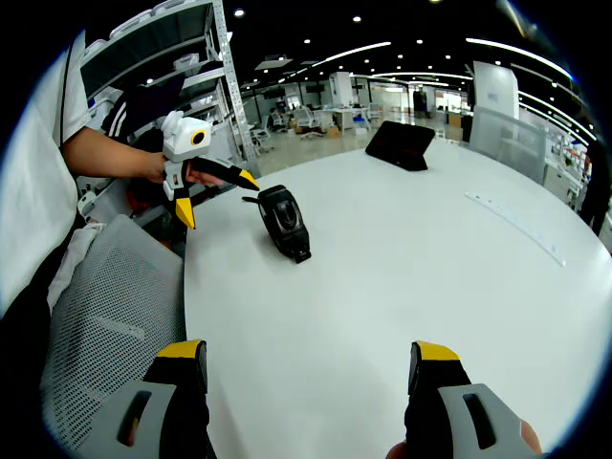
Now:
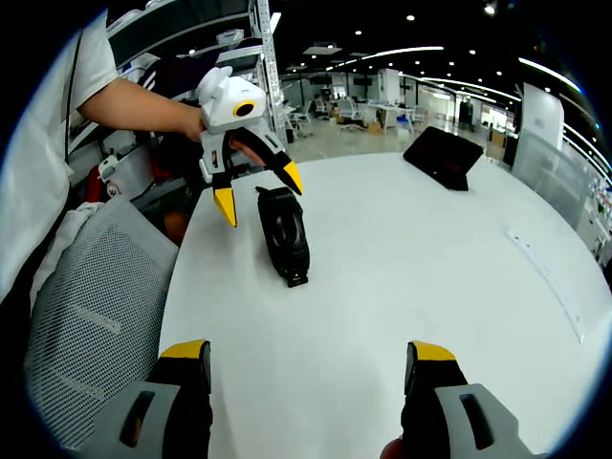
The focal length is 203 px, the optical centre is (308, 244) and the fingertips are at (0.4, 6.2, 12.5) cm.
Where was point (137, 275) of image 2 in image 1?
[151, 285]
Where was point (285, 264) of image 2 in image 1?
[290, 245]
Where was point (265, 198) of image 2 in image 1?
[265, 195]
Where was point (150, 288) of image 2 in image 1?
[166, 296]
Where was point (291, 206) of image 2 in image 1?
[288, 196]
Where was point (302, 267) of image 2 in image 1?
[304, 245]
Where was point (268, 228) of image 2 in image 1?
[272, 216]
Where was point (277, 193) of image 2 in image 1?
[274, 190]
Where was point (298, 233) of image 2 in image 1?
[298, 218]
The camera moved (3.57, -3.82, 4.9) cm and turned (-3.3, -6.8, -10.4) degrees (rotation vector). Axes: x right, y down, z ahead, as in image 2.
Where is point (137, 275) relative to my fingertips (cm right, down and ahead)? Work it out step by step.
Same point in image 1: (151, 285)
Lens distortion: too large to triangulate
Depth by eye ≈ 21.3 cm
Right of the camera ≈ -24.8 cm
Down from the camera ≈ 4.6 cm
Offset = (right, down, depth) − fingertips = (-24.8, 4.6, 21.3) − (0.4, 6.2, 12.5) = (-25.2, -1.6, 8.8) cm
Between the fingers? no
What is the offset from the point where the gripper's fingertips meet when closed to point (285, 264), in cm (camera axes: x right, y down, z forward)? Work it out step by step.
Same point in image 1: (290, 245)
Lens distortion: small
With the camera's turn undone = (290, 245) rotated by (3.3, 6.8, 10.4) degrees = (315, 232)
Shift in y = 232 − 264 = -32 px
Pixels from centre = 232 − 244 = -12 px
Depth = (focal length × move down − pixels from centre × move ahead) / shift = (203 × (-3.82) − (-12) × 4.9) / (-32) = (-775.46 − (-58.8)) / (-32) = -716.66 / (-32) = 22.4 cm
Right of the camera = (x − centre x) × depth / focal length = (285 − 308) × 22.4 / 203 = -2.5 cm
Down from the camera = (y − centre y) × depth / focal length = (264 − 244) × 22.4 / 203 = 2.2 cm
Offset = (right, down, depth) − fingertips = (-2.5, 2.2, 22.4) − (0.4, 6.2, 12.5) = (-2.9, -4.0, 9.9) cm
Between the fingers? no
